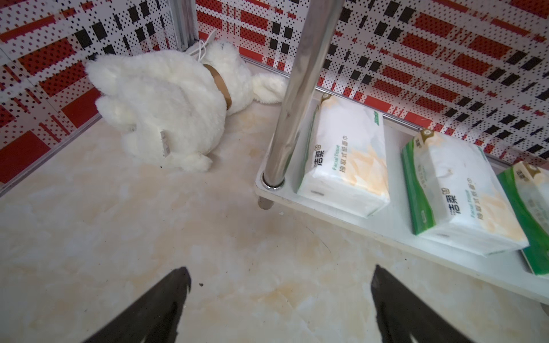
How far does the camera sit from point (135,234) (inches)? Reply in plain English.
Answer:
Depth: 9.3 inches.
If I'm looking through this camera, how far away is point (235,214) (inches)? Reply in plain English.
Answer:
The depth is 10.8 inches.
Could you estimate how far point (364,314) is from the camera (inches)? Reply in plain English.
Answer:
It's about 9.5 inches away.
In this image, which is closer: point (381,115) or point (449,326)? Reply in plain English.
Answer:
It looks like point (449,326) is nearer.
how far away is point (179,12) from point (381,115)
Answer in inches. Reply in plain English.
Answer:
Straight line: 19.3 inches.
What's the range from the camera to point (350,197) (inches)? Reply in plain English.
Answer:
Somewhere near 8.1 inches.
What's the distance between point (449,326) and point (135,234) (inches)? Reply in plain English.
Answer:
Approximately 11.5 inches.
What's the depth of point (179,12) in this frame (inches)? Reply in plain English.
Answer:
Looks like 17.5 inches.
